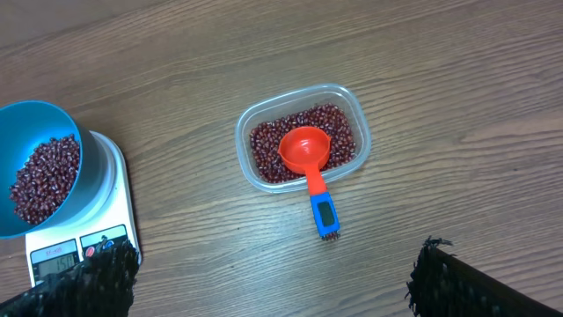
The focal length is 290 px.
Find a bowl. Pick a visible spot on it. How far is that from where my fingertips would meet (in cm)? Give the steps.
Where the fingertips would meet: pixel (278, 262), depth ≈ 9.5 cm
Bowl: pixel (36, 121), depth ≈ 38.9 cm
Ahead = object depth - fingertip depth = 38.9 - 9.5 = 29.4 cm
Right of the fingertips ≈ -33.4 cm
Down from the fingertips ≈ -8.3 cm
Total distance = √(ahead² + right² + down²) = √(29.4² + (-33.4)² + (-8.3)²) = 45.3 cm
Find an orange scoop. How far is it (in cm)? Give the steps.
Pixel: (303, 150)
Edges: (282, 159), (326, 162)
Span in the image = √((326 - 282)² + (162 - 159)²) = 44 px
True span ≈ 5.7 cm
Distance = focal length × true span / span in the image = 290 × 5.7 / 44 = 37.6 cm
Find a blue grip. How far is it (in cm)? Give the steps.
Pixel: (321, 201)
Edges: (319, 194), (330, 232)
Span in the image = √((330 - 319)² + (232 - 194)²) = 40 px
True span ≈ 4.1 cm
Distance = focal length × true span / span in the image = 290 × 4.1 / 40 = 29.7 cm
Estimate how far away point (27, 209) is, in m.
0.37
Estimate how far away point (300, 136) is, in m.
0.38
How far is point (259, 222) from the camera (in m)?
0.40
